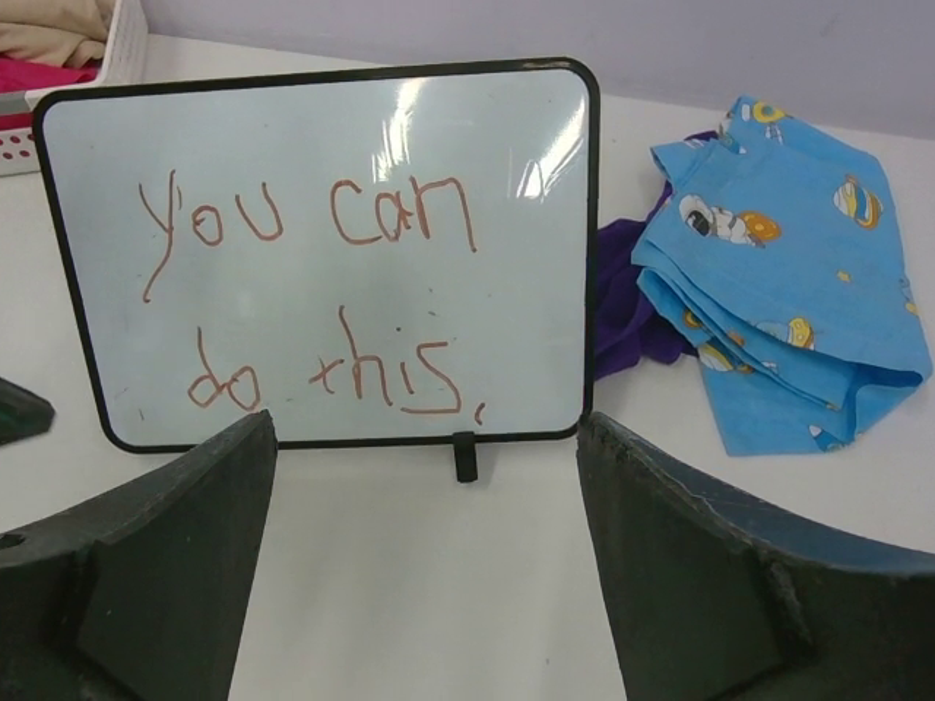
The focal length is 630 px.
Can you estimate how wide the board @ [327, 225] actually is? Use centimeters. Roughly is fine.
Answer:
21 cm
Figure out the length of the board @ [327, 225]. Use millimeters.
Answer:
294 mm
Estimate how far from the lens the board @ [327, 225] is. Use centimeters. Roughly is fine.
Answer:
34 cm
